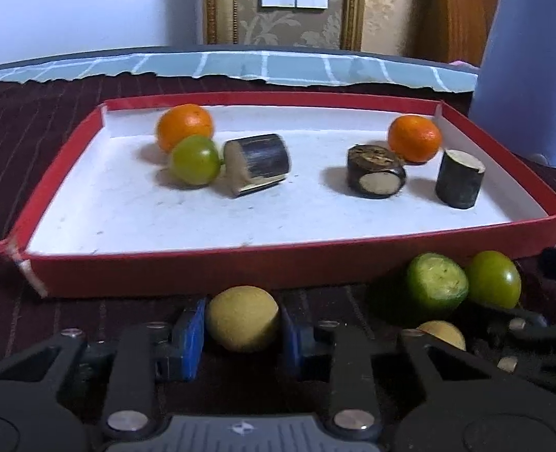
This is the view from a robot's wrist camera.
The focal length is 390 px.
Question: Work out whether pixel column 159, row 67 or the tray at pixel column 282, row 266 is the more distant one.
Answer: pixel column 159, row 67

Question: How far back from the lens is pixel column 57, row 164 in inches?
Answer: 8.1

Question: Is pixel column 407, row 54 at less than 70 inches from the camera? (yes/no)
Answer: Yes.

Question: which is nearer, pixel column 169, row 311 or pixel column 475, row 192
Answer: pixel column 169, row 311

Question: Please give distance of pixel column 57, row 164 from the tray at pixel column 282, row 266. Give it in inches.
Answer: 5.9

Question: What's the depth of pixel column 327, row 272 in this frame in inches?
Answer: 7.0

